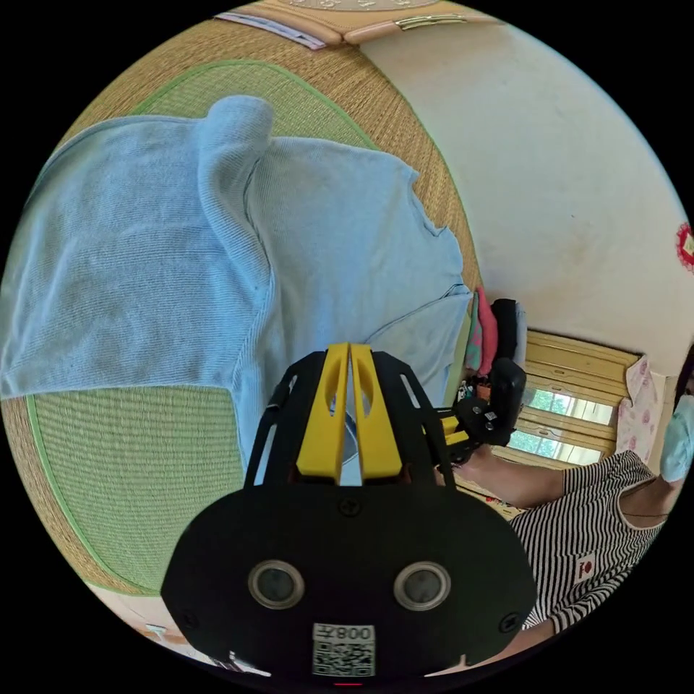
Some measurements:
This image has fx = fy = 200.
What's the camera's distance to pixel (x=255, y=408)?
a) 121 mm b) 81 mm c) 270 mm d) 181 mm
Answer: d
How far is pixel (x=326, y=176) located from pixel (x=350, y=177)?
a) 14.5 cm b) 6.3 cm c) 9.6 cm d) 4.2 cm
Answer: d
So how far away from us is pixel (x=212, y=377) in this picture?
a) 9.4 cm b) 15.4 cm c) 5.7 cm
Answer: b
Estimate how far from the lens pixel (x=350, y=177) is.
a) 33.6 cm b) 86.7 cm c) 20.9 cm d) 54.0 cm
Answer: c
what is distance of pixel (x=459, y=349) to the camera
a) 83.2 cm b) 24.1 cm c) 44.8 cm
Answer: a
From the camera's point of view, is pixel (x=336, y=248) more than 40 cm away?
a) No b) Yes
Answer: a
